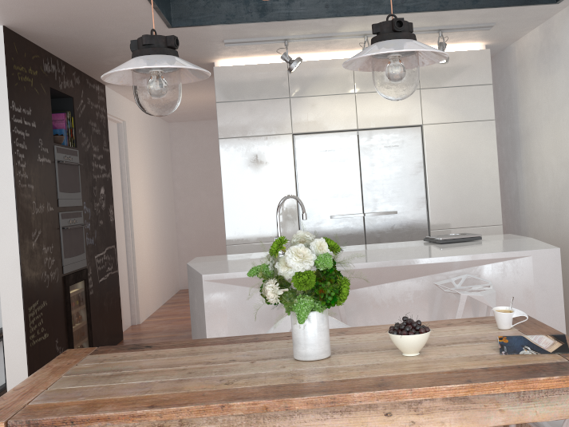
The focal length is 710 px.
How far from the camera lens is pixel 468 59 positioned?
6.03 meters

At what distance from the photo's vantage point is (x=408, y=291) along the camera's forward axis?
424cm

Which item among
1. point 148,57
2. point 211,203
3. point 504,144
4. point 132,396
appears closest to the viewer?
point 132,396

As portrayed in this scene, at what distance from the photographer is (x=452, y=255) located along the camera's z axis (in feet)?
13.7

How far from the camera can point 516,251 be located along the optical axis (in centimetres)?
417

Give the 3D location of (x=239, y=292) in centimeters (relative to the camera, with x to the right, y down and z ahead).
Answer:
(-26, 47, 422)

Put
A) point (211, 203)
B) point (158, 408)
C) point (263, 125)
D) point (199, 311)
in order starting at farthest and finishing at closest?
point (211, 203) → point (263, 125) → point (199, 311) → point (158, 408)

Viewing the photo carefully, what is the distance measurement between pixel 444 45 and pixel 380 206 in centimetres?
149

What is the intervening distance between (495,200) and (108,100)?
12.7ft

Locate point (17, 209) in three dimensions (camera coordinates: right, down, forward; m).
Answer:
(-1.70, -0.03, 4.59)

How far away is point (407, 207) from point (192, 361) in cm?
384

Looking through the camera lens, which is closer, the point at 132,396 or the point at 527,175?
the point at 132,396

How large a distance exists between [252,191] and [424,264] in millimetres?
2263

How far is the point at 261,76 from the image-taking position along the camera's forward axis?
6055 millimetres

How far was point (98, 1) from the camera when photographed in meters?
4.16

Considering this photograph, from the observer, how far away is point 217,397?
2073mm

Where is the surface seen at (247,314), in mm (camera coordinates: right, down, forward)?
(-216, 599, 4225)

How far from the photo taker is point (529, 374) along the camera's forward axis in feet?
6.66

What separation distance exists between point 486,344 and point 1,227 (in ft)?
10.9

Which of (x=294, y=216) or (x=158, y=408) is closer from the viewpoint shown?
(x=158, y=408)

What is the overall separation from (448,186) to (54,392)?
442 cm

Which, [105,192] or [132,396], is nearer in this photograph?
[132,396]

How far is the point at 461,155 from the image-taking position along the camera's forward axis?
6058 mm
